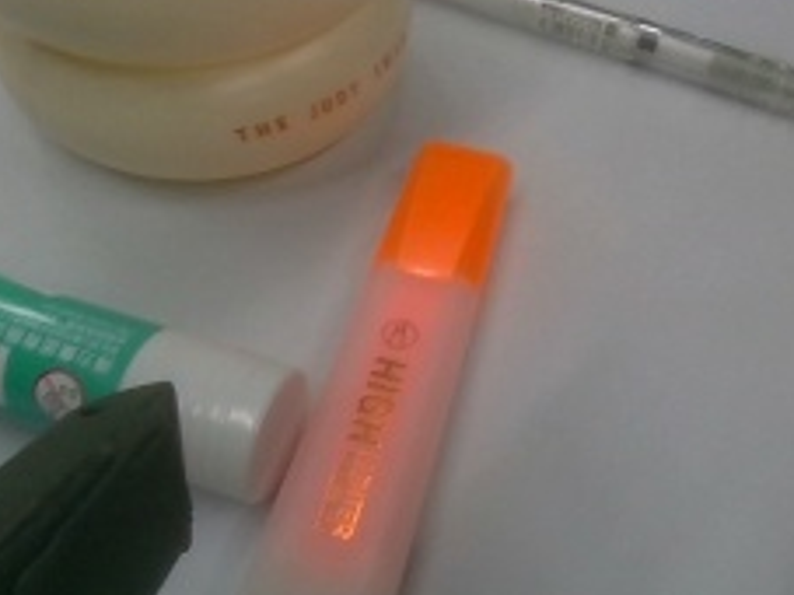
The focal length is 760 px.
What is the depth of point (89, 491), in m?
0.071
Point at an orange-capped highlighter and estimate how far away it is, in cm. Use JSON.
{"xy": [320, 586], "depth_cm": 12.6}
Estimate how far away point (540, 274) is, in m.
0.179
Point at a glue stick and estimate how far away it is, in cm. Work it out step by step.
Position in the image: (26, 351)
Edge pixels: (17, 418), (57, 298)
Size in pixels = sqrt((57 - 17)**2 + (418 - 298)**2) = 126 px
True size ~ 2.3 cm
Distance from the camera = focal length * true size / size in pixels = 760 * 2.3 / 126 = 13.9 cm
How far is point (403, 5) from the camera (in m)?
0.189
